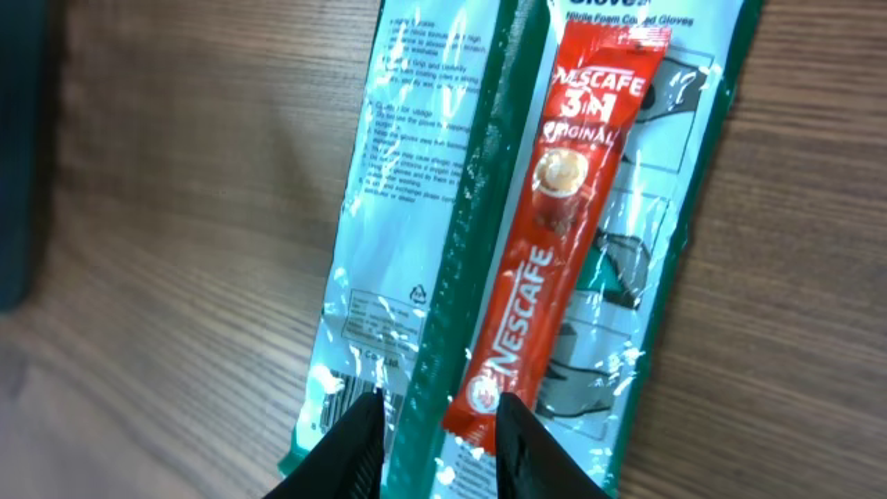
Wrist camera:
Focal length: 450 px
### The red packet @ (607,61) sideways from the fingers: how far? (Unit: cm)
right 5.5

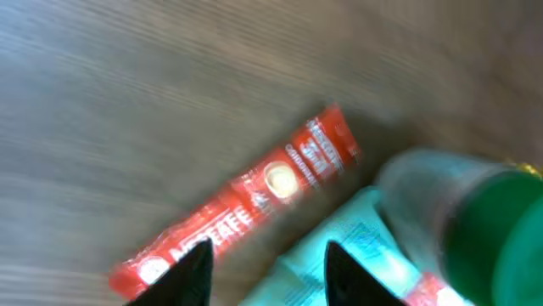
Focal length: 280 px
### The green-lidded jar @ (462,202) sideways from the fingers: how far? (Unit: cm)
right 8.7

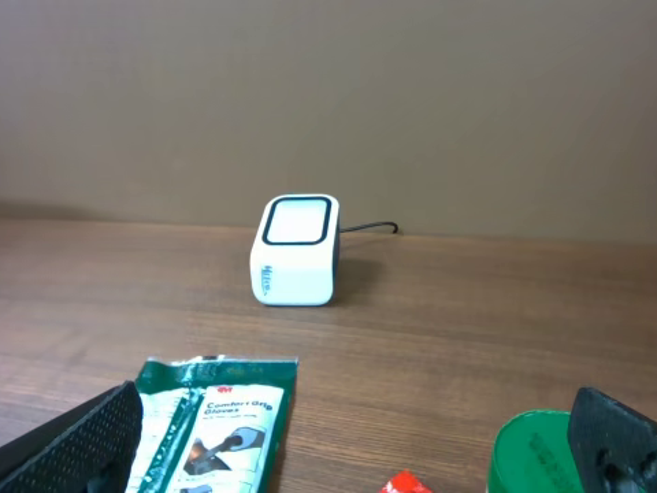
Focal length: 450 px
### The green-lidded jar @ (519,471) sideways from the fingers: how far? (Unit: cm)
right 7.2

